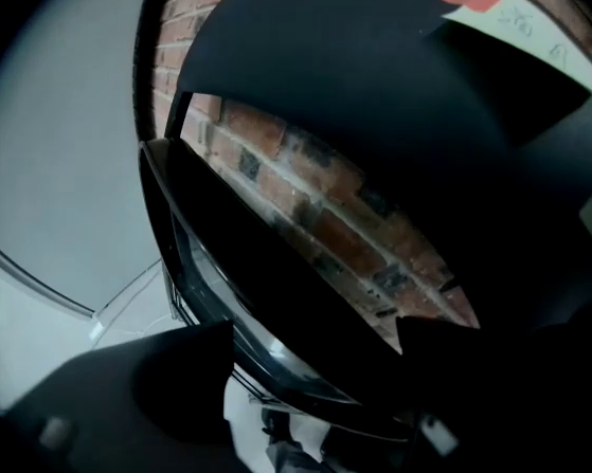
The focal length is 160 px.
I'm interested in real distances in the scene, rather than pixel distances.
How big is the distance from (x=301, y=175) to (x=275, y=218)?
0.274 ft

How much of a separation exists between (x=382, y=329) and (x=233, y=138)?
393mm

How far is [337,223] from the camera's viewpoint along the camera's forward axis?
0.181 m

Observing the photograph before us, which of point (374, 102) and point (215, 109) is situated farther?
point (215, 109)

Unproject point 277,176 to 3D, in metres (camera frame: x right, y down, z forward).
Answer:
(-0.023, -0.076, 0.195)

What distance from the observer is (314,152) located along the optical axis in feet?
0.503

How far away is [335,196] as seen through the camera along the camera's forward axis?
165mm

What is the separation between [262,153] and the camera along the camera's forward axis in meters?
0.191

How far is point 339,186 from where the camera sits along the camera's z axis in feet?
0.515

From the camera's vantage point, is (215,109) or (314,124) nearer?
(314,124)

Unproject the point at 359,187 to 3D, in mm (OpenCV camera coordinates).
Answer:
(61, -48, 145)

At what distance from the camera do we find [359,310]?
0.241 m

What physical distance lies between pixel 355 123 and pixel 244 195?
0.636ft

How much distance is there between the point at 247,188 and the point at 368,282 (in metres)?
0.224

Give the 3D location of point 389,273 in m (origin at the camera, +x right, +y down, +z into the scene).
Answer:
(0.113, 0.046, 0.172)

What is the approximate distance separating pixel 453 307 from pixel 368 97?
0.833 feet

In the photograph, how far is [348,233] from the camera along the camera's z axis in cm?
17.9

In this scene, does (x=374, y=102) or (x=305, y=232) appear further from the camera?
(x=305, y=232)

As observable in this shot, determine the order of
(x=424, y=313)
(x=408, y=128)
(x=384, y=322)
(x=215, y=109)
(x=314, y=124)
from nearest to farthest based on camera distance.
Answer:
(x=408, y=128) < (x=314, y=124) < (x=424, y=313) < (x=215, y=109) < (x=384, y=322)

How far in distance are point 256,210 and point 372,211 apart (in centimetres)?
17.5

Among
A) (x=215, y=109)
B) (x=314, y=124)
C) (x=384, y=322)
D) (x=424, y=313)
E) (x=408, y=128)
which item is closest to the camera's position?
(x=408, y=128)

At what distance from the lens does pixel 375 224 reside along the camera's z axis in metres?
0.154

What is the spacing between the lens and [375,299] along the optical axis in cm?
20.8
